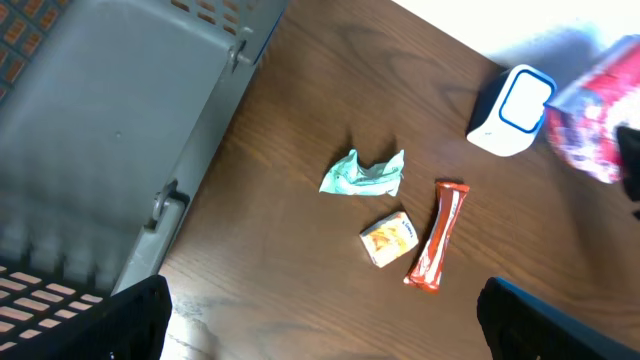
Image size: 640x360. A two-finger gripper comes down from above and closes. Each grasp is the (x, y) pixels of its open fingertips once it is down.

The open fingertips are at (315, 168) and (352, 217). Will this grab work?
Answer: No

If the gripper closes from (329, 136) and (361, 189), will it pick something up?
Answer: No

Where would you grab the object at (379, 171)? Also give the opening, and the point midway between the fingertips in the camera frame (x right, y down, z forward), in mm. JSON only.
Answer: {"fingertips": [[346, 148], [378, 200]], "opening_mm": 89, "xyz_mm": [60, -8, 477]}

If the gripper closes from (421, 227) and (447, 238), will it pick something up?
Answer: Yes

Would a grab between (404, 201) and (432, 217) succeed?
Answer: No

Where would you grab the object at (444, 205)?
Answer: [[421, 218], [451, 236]]

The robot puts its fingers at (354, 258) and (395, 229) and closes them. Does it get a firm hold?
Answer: No

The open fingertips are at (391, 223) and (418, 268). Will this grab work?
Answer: No

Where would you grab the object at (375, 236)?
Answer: [[371, 214], [394, 262]]

